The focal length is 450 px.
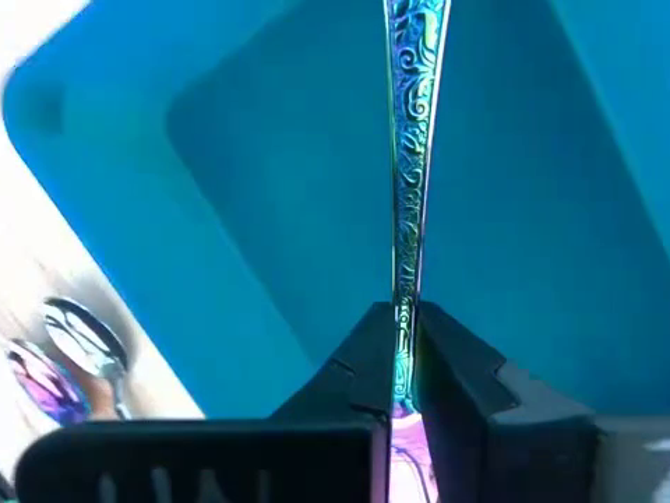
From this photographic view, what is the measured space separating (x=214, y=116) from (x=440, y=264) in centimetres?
12.0

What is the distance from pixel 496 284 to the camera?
0.197 m

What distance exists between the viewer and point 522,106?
0.174 metres

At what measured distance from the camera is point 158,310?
17.0cm

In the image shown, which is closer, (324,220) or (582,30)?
(582,30)

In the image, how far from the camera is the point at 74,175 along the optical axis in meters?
0.166

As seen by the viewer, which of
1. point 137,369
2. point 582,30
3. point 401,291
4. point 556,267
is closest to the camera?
point 401,291

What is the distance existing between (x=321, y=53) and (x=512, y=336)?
14.8 cm

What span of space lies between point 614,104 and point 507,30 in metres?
0.049

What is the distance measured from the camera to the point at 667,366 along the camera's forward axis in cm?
18.7

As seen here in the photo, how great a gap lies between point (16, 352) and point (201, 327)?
0.494 feet

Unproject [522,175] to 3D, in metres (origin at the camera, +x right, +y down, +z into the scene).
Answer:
(0.077, -0.031, 0.181)

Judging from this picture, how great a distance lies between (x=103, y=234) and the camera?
0.540 feet

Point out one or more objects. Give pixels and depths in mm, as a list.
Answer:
- iridescent spoon (409, 166): 100 mm

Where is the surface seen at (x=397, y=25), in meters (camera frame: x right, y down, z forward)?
(0.012, -0.045, 0.089)

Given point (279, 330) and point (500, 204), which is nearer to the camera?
point (500, 204)

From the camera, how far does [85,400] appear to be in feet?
0.878

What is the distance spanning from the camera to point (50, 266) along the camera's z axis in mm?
256
